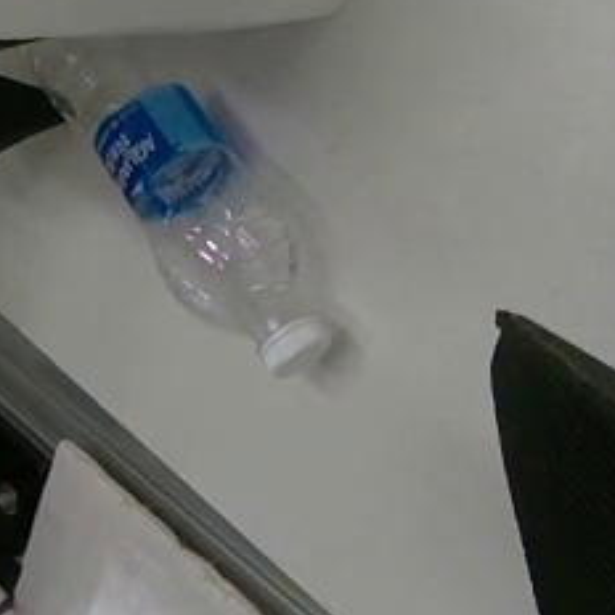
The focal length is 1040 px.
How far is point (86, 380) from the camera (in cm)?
61.1
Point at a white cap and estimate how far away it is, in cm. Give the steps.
Pixel: (298, 343)
Edges: (268, 368), (330, 322)
Size in the image = sqrt((330 - 268)**2 + (368 - 322)**2) = 77 px
True size ~ 3.6 cm
Distance = focal length * true size / size in the image = 1040 * 3.6 / 77 = 48.6 cm
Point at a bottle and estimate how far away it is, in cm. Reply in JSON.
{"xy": [221, 237], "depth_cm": 53.8}
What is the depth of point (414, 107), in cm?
46.6
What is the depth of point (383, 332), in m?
0.479
